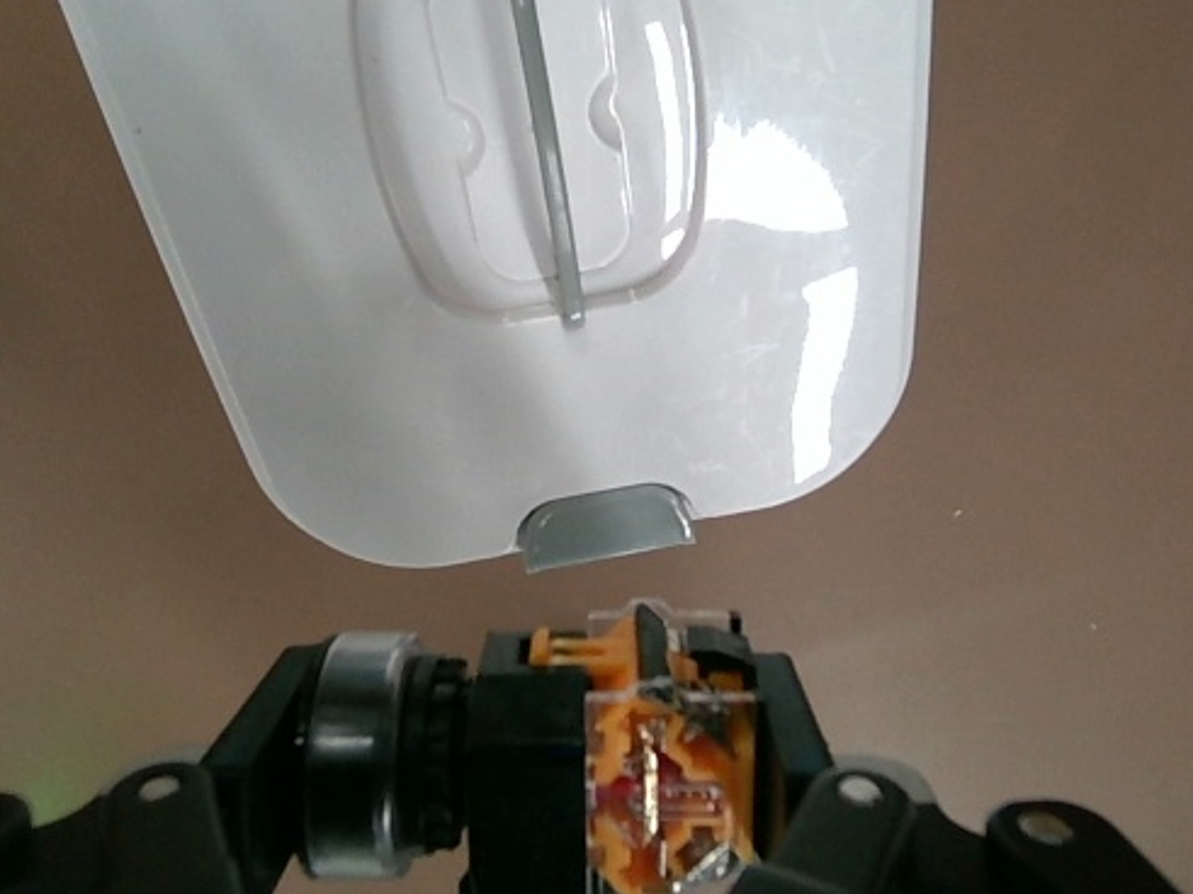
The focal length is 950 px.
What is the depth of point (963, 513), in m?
0.575
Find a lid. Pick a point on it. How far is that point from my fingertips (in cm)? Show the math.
Where the fingertips would meet: pixel (536, 721), depth ≈ 16.4 cm
Lid: pixel (509, 86), depth ≈ 26.9 cm
Ahead = object depth - fingertip depth = 26.9 - 16.4 = 10.5 cm
Right of the fingertips ≈ -1.4 cm
Down from the fingertips ≈ -14.2 cm
Straight-line distance = sqrt(ahead^2 + right^2 + down^2) = sqrt(10.5^2 + (-1.4)^2 + (-14.2)^2) = 17.7 cm
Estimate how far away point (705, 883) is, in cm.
12.9
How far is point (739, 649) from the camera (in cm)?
14.2
